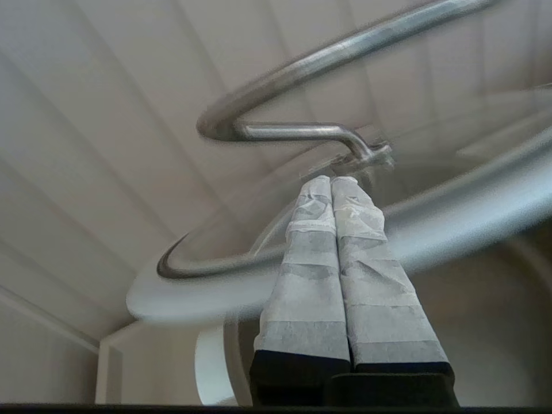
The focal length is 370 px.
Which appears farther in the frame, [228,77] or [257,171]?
[257,171]

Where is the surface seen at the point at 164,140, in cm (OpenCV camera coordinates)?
(-11.8, -7.1, 40.9)

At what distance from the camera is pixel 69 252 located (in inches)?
18.24

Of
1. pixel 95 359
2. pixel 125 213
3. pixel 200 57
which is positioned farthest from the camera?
pixel 95 359

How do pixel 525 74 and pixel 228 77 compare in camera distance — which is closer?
pixel 228 77

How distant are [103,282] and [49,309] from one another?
78 millimetres

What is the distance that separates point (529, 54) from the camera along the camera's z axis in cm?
46.0

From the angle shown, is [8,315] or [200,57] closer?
[200,57]

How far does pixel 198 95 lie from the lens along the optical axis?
390mm

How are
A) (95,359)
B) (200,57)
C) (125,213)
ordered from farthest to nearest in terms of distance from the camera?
(95,359) → (125,213) → (200,57)

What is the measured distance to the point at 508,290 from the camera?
0.356 m

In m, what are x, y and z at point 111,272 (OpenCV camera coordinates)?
(-0.213, 0.085, 0.499)

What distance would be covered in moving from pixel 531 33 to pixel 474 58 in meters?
0.076

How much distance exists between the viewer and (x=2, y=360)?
0.442m

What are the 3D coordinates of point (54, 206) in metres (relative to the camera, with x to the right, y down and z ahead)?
(-0.240, -0.001, 0.422)

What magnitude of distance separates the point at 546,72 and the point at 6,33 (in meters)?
0.605

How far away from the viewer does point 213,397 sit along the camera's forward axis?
33.9 centimetres

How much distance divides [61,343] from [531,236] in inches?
22.73

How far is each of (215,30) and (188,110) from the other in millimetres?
84

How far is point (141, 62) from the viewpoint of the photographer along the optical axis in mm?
356

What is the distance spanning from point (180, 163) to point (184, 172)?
0.046 ft

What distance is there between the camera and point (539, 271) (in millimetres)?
331

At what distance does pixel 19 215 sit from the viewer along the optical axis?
0.417m
